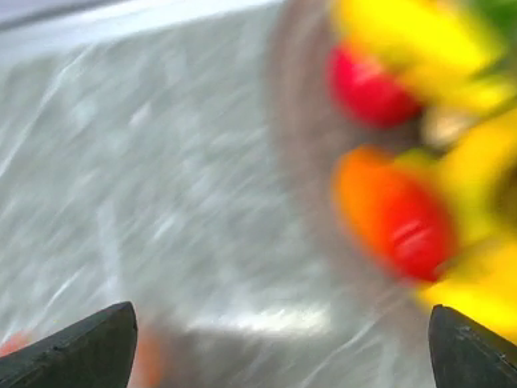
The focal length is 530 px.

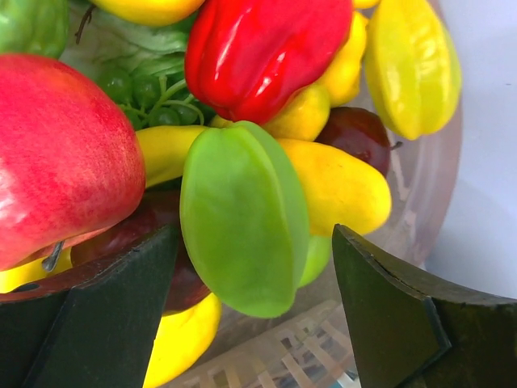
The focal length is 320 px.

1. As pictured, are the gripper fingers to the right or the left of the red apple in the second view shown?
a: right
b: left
a: right
